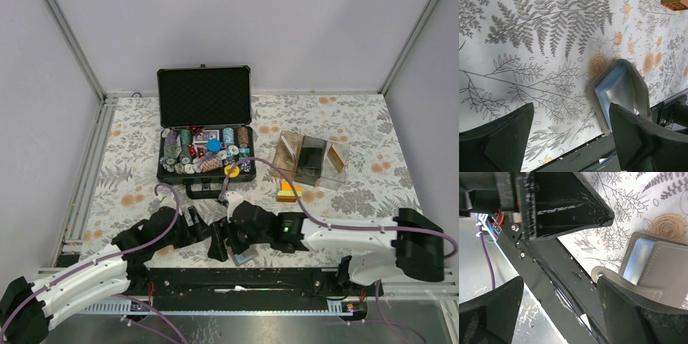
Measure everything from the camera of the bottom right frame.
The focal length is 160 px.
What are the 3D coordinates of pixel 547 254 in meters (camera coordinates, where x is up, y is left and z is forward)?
(0.006, 0.048, 0.276)

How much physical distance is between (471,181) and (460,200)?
12.3 cm

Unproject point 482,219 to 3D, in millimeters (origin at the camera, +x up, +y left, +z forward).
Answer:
(94, 221, 356)

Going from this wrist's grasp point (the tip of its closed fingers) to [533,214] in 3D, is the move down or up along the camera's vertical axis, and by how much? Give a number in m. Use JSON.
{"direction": "up", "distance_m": 0.052}

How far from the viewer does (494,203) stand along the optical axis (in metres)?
0.281

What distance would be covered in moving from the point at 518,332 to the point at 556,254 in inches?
8.69

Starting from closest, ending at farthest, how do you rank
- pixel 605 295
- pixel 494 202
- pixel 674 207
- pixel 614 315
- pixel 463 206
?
pixel 614 315, pixel 605 295, pixel 674 207, pixel 463 206, pixel 494 202

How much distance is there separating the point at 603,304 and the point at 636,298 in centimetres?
4.9

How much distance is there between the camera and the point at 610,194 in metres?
0.211

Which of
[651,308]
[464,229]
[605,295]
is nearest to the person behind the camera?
[651,308]

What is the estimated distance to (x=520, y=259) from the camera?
1.008 ft

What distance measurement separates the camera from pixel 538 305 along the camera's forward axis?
0.304 meters

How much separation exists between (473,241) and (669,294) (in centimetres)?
43.1

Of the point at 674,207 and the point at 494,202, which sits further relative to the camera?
the point at 494,202

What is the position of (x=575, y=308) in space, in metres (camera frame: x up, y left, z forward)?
(-0.085, -0.003, 0.263)

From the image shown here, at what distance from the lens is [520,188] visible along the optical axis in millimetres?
99

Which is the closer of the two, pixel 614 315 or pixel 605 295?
pixel 614 315

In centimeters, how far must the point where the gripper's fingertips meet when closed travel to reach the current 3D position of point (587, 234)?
10.8

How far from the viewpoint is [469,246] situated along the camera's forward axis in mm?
402

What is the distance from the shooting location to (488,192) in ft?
0.860

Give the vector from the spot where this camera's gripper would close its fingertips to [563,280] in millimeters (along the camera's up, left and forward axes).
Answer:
(-19, 5, 120)

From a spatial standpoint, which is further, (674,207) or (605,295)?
(674,207)

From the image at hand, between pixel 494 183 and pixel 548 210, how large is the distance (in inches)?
2.06

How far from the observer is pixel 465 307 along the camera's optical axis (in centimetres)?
7.0

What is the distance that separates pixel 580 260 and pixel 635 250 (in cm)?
8.4

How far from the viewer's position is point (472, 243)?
1.290 ft

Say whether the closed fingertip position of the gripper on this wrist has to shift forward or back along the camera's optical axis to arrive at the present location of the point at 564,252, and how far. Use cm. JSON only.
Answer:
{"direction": "forward", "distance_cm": 11.0}
